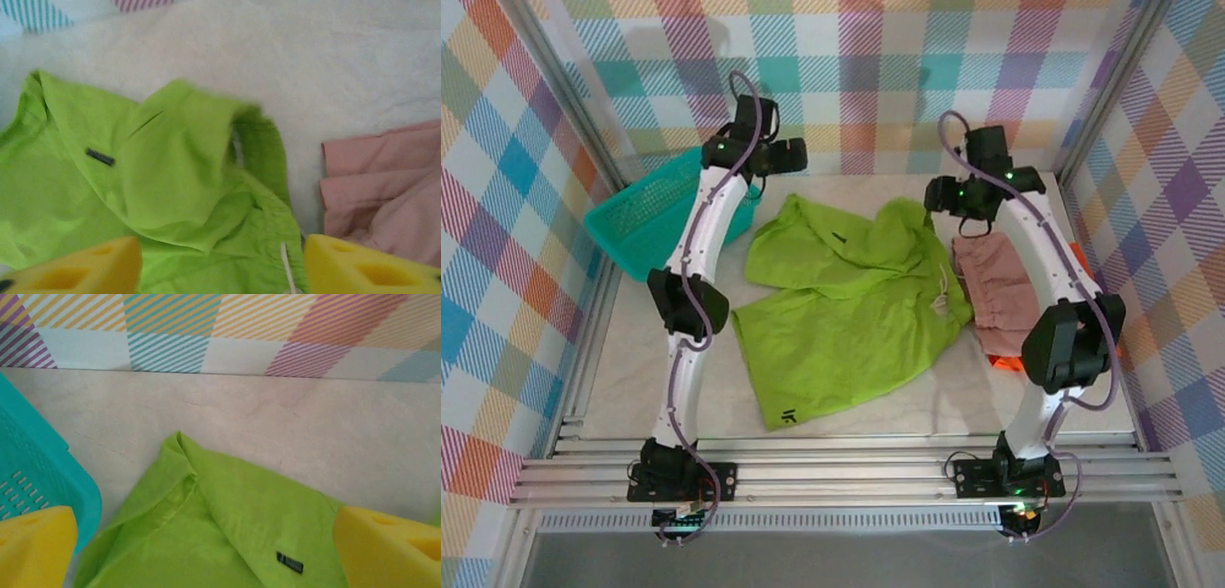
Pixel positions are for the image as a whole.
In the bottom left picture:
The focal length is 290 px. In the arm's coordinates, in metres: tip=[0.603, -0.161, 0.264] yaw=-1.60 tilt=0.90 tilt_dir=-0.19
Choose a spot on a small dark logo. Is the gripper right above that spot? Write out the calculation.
Small dark logo: at (290, 561)
Where the gripper would land: (162, 537)
Offset right in the picture: about 0.132 m
Offset up in the picture: about -0.025 m
Picture right, in the arm's axes = (cos(yaw), sin(yaw)) = (cos(-1.60), sin(-1.60)) = (-0.029, -1.000)
Picture up, in the arm's axes = (-sin(yaw), cos(yaw)) = (1.000, -0.029)
Move = offset right * picture right + offset up * picture up = 0.132 * (-0.029, -1.000) + (-0.025) * (1.000, -0.029) = (-0.029, -0.131) m
Goal = tip + move = (0.603, -0.161) + (-0.029, -0.131) = (0.574, -0.292) m
Distance to move = sqrt((-0.029)^2 + (-0.131)^2) = 0.134 m
Lined up (within 0.02 m)? 0.134 >= 0.02, so no
